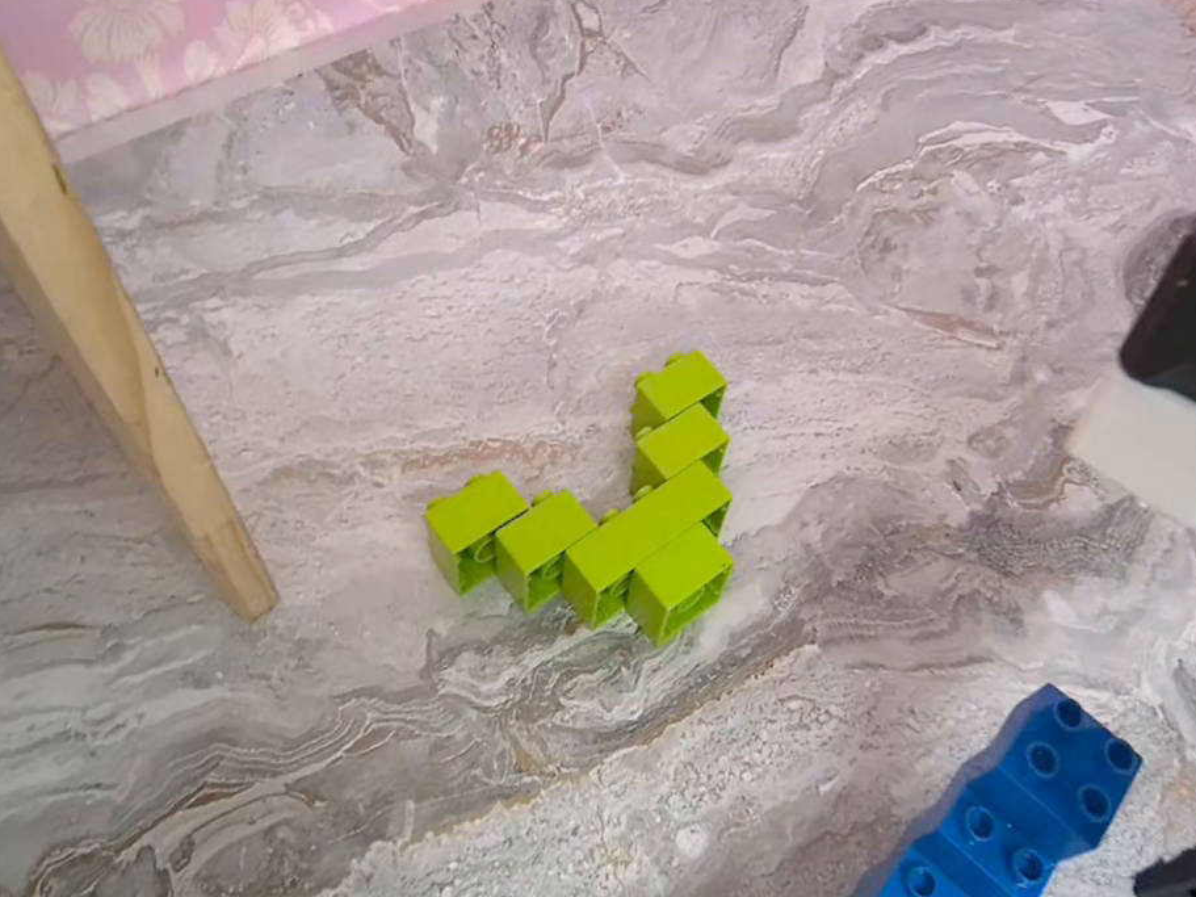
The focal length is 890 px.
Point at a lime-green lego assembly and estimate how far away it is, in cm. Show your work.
Pixel: (679, 579)
Edges: (634, 617), (722, 548)
Apparent size = sqrt((722 - 634)^2 + (617 - 548)^2) = 112 px
Actual size ≈ 3.9 cm
Distance = focal length * actual size / apparent size = 890 * 3.9 / 112 = 31.0 cm
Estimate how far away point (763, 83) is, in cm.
49.0
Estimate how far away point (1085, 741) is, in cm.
24.5
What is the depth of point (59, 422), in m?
0.346
